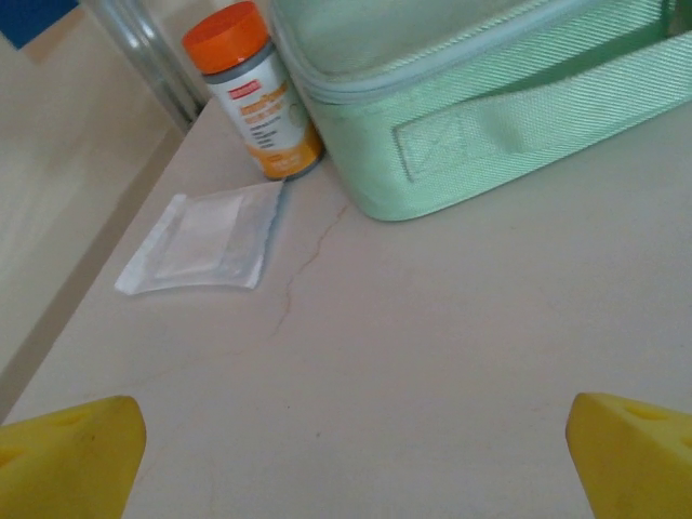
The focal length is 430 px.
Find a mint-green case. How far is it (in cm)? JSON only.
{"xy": [440, 100], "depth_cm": 18.7}
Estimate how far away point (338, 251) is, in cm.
24.9
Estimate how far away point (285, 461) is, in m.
0.179
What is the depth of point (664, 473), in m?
0.066
